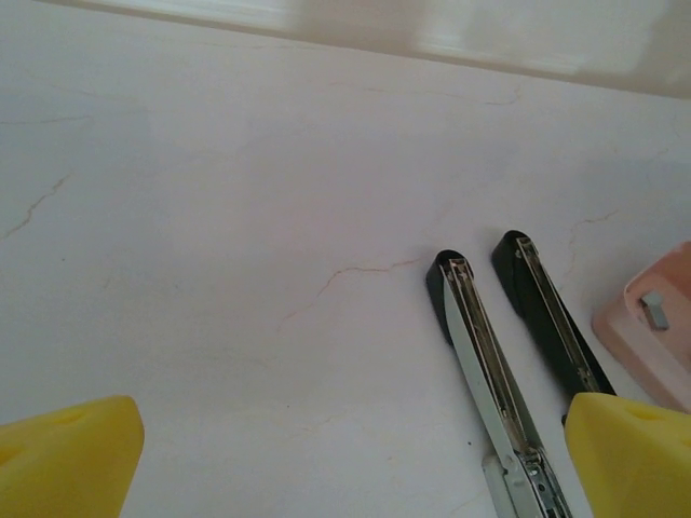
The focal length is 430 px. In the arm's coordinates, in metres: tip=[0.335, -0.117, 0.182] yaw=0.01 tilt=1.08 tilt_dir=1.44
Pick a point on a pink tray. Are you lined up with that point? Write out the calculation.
Pink tray: at (655, 356)
Spot straight below the gripper: (279, 498)
Error right in the image ≈ 0.254 m
Error up in the image ≈ 0.087 m
Image right, in the arm's axes = (cos(yaw), sin(yaw)) = (cos(0.01), sin(0.01)) = (1.000, 0.010)
Image up, in the arm's axes = (-sin(yaw), cos(yaw)) = (-0.010, 1.000)
Move = error right × image right + error up × image up = 0.254 × (1.000, 0.010) + 0.087 × (-0.010, 1.000) = (0.253, 0.090) m
Goal = tip + move = (0.335, -0.117) + (0.253, 0.090) = (0.588, -0.027) m
Length of the move = √(0.253² + 0.090²) = 0.269 m
Lined up (within 0.02 m)? 0.269 ≥ 0.02, so no
